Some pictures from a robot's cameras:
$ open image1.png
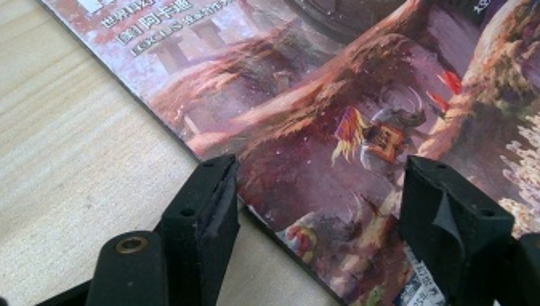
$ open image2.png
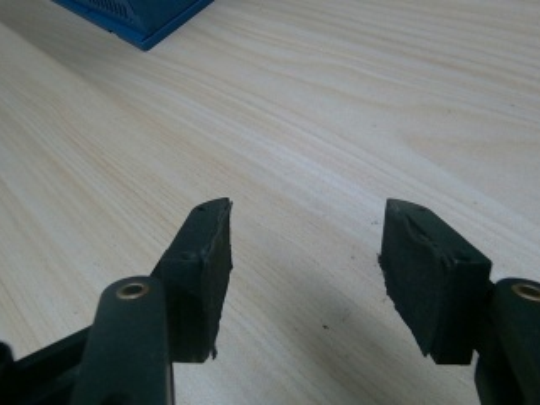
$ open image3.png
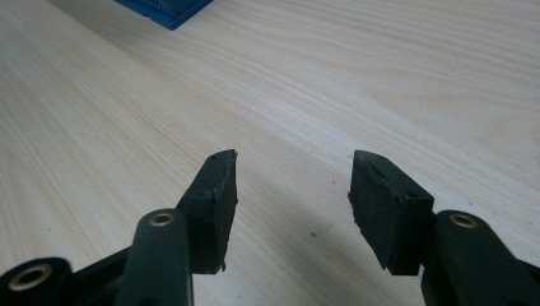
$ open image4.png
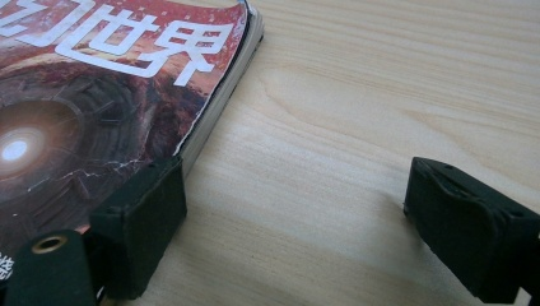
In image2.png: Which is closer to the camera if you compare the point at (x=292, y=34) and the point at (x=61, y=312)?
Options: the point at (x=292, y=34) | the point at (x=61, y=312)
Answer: the point at (x=61, y=312)
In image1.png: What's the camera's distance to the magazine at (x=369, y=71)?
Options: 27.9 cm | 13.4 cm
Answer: 13.4 cm
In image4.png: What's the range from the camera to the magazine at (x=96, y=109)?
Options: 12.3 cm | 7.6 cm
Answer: 12.3 cm
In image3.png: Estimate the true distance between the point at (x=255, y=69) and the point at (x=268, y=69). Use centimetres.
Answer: 0.9 cm
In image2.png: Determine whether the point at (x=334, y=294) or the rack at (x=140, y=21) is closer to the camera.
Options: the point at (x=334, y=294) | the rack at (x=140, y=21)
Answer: the point at (x=334, y=294)
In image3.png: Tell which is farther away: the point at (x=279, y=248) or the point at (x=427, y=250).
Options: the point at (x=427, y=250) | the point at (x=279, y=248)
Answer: the point at (x=279, y=248)
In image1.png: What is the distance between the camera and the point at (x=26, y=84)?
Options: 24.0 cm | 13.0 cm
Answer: 13.0 cm
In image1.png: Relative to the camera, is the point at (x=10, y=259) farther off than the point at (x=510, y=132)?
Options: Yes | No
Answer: No
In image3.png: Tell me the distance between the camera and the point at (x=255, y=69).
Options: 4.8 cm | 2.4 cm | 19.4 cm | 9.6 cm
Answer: 19.4 cm
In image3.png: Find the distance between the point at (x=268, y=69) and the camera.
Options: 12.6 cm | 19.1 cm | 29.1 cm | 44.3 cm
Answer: 19.1 cm
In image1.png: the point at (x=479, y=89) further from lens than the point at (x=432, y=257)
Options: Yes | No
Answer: Yes
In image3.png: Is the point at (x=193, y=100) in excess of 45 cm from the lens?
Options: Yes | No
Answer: No
